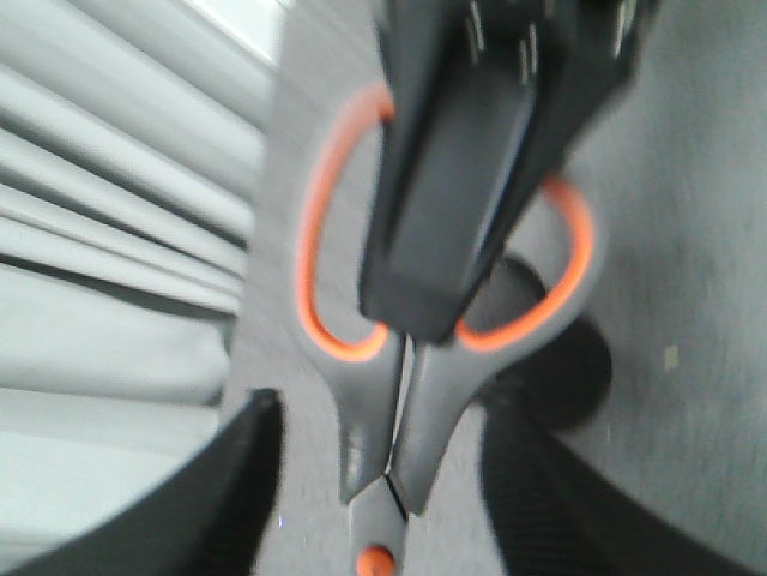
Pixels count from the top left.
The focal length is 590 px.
How much more forward travel do the fingers need to be level with the scissors? Give it in centimetres. Tell me briefly.
3.2 centimetres more.
alignment move for the scissors? Give it in centimetres. Tell me briefly.
0.2 centimetres right and 3.5 centimetres down.
